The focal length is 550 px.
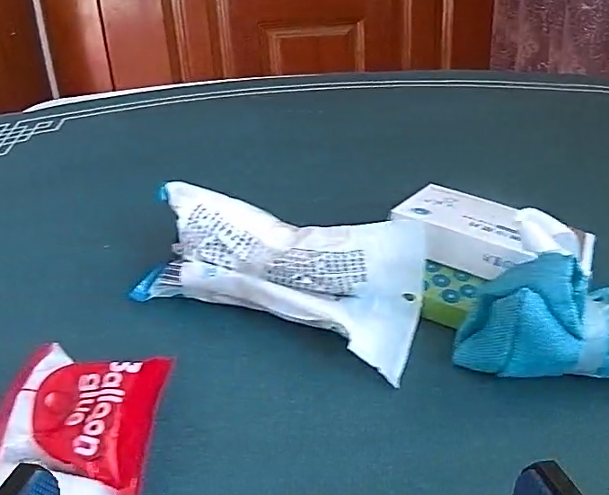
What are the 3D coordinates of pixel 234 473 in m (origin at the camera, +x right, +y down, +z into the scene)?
(-0.026, 0.086, 0.197)

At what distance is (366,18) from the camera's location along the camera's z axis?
96.2 centimetres

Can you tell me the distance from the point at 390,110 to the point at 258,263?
0.262 m

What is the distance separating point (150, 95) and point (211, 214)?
0.313 m

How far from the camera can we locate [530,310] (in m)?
0.190

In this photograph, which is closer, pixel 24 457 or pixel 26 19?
pixel 24 457

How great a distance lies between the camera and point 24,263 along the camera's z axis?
0.311 meters

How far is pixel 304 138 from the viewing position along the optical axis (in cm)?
41.3

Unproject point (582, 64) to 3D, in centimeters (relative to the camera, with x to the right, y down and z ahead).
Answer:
(33.3, -22.8, 58.5)

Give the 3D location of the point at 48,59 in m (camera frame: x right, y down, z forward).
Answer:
(-0.499, -0.382, 0.968)

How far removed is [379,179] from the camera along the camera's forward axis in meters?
0.362

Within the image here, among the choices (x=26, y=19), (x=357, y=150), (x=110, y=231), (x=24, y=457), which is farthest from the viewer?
(x=26, y=19)

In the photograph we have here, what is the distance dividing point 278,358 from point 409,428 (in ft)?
0.220

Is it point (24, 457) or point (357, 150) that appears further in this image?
point (357, 150)

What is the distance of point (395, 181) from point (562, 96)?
9.84 inches

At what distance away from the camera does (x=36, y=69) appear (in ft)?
3.048

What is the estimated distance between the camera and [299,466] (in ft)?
0.653

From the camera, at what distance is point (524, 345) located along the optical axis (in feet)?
0.658

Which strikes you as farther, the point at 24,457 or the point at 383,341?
the point at 383,341

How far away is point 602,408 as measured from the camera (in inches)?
8.29

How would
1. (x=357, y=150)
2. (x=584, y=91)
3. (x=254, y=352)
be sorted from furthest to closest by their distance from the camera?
(x=584, y=91) > (x=357, y=150) > (x=254, y=352)

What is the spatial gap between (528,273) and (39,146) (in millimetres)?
412

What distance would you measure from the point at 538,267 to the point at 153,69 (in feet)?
3.101
